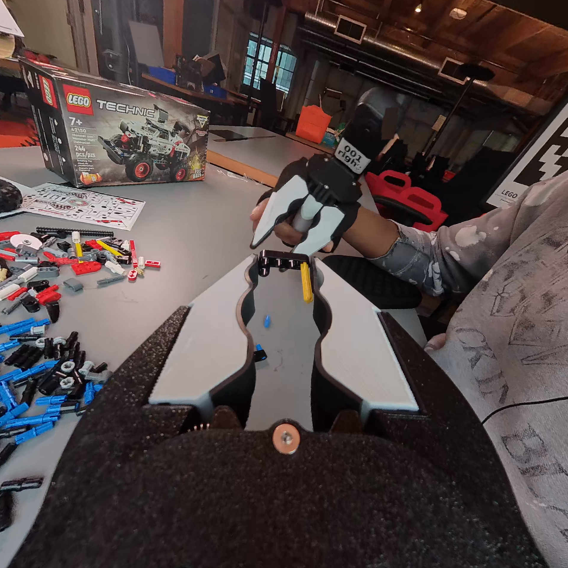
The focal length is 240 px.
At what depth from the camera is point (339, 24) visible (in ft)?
15.882

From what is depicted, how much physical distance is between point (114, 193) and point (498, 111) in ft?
23.160

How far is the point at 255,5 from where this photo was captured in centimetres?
415.3

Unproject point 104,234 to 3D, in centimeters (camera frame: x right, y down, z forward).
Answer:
(-23.1, -6.5, 30.8)

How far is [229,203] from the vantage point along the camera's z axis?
52.4 cm

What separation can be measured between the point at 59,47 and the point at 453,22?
622.9 cm

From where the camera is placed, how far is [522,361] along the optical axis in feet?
0.709

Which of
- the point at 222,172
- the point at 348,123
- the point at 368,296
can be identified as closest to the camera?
the point at 348,123

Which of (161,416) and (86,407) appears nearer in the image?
(161,416)

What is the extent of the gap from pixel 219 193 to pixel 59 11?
5007 mm

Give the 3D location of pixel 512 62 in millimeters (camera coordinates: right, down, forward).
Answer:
(4157, -4051, 4352)

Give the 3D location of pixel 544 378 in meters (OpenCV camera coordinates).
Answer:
(0.213, 0.077, 0.196)

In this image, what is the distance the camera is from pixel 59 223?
0.997 feet

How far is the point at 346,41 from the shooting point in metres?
4.951

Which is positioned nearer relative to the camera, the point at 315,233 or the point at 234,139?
the point at 315,233

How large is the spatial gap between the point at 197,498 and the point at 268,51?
681.5 cm

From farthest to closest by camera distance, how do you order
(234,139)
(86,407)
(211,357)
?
1. (234,139)
2. (86,407)
3. (211,357)

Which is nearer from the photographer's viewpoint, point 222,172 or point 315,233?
point 315,233

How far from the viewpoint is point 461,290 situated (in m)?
0.395

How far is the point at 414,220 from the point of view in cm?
91.2

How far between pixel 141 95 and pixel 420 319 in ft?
1.963

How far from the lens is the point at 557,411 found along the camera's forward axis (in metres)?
0.181

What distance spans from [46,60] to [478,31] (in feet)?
20.649
